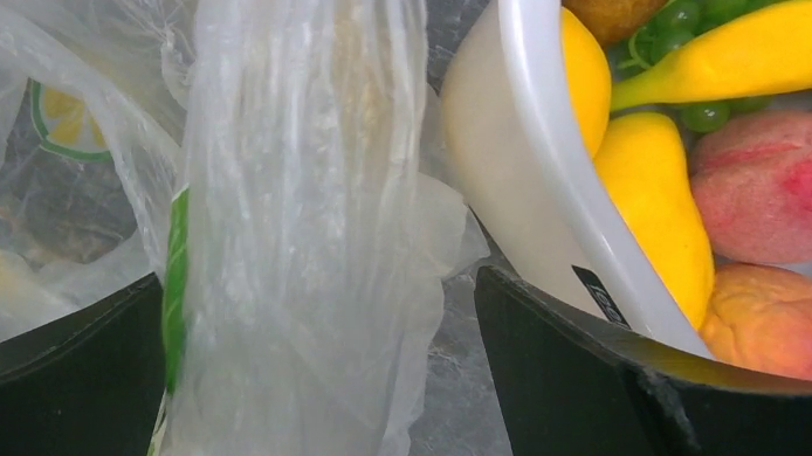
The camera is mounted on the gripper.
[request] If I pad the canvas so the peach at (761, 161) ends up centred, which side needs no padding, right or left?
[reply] Left
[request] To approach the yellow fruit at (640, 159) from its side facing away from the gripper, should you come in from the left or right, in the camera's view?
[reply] Right
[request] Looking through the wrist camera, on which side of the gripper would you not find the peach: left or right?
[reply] Left
